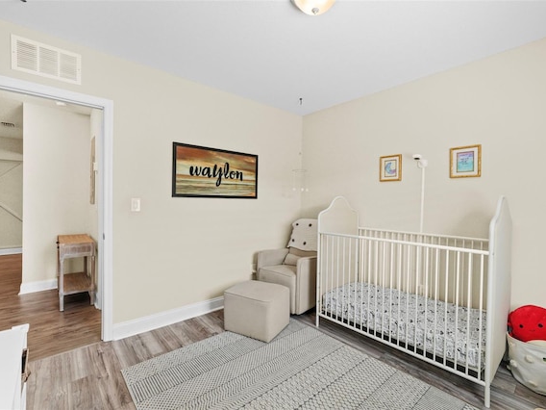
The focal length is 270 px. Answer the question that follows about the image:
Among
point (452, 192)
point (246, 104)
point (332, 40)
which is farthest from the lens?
point (246, 104)

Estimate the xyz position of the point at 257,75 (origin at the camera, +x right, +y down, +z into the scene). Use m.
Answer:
(-0.15, -1.25, 2.60)

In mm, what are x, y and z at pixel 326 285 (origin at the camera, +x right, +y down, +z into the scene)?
(532, 800, 2674)

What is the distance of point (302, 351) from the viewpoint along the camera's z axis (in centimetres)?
220

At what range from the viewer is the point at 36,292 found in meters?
3.46

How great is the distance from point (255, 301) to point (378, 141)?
6.89ft

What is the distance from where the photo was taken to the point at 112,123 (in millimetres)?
2296

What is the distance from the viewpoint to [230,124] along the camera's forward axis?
3.08 meters

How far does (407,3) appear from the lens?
161 centimetres

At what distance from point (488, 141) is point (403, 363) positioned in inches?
75.1

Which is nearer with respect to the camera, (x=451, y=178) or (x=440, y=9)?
(x=440, y=9)

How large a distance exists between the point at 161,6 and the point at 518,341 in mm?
3217

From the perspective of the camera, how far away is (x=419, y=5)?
162cm

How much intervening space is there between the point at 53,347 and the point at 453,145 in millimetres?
3818

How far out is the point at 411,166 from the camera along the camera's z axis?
2.67 m

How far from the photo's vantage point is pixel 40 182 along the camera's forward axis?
11.6ft

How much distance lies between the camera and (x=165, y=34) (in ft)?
6.50

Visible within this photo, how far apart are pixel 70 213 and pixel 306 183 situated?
332 cm

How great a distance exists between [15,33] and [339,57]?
239 centimetres

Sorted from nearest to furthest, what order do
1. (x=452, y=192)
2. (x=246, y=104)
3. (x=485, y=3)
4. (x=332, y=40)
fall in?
(x=485, y=3) → (x=332, y=40) → (x=452, y=192) → (x=246, y=104)

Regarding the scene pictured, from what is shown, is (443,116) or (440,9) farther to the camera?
(443,116)

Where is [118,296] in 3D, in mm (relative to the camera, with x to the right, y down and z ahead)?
(-1357, 808, 2366)
